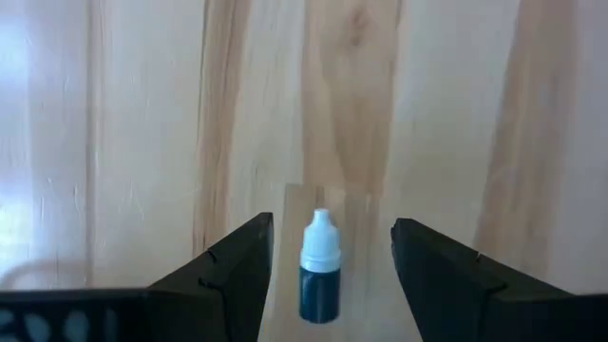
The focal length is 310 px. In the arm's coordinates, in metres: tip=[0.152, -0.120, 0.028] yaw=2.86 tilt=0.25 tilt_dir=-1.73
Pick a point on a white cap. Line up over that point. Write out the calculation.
White cap: at (321, 243)
Going straight down, the gripper lands at: (330, 206)
Offset right in the image: about -0.005 m
Offset up in the image: about -0.013 m
Image right, in the arm's axes = (cos(yaw), sin(yaw)) = (cos(2.86), sin(2.86)) = (-0.961, 0.278)
Image up, in the arm's axes = (-sin(yaw), cos(yaw)) = (-0.278, -0.961)
Move = offset right * image right + offset up * image up = -0.005 * (-0.961, 0.278) + (-0.013) * (-0.278, -0.961) = (0.008, 0.011) m
Goal = tip + move = (0.152, -0.120) + (0.008, 0.011) = (0.160, -0.109) m
Distance to move = sqrt(0.008^2 + 0.011^2) = 0.014 m
Already lined up (within 0.02 m)? 0.014 < 0.02, so yes
